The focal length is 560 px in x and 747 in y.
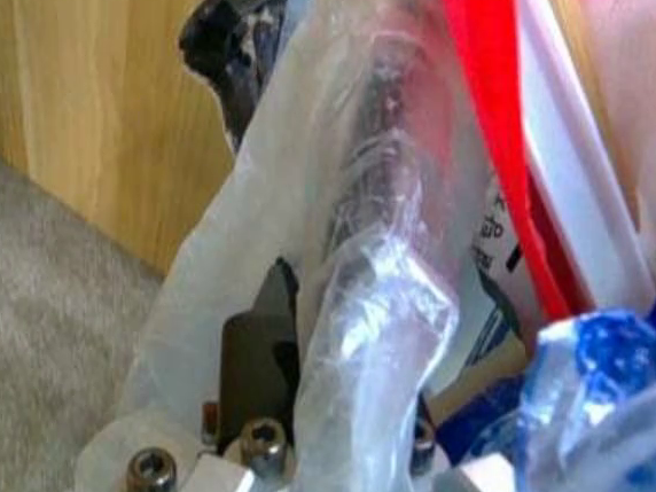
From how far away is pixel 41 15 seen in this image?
0.329 m

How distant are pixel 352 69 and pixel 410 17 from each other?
0.053 feet

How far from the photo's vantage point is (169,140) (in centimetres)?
35.3

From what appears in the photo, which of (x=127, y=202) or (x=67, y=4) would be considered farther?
(x=127, y=202)

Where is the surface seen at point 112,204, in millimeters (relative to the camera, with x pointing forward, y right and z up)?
(403, -161, 23)

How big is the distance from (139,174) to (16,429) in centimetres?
15.2

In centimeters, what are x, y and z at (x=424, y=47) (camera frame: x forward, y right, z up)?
(13.1, 2.1, 3.3)

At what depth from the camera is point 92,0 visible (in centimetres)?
31.4

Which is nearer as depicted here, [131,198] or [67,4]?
[67,4]

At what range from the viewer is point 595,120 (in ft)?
0.422

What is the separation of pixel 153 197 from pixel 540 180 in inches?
12.24

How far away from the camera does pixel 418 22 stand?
0.132 meters

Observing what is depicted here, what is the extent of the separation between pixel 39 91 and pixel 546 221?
0.347m

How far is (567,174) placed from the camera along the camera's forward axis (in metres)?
0.125

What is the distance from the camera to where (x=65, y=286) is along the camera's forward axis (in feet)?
1.282

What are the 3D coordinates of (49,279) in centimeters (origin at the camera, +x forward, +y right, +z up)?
(38.8, -20.5, -1.8)

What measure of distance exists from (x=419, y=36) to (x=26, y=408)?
1.066ft

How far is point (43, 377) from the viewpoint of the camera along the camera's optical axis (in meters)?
0.354

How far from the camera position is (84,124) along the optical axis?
36.8 cm

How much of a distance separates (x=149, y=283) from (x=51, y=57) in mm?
144
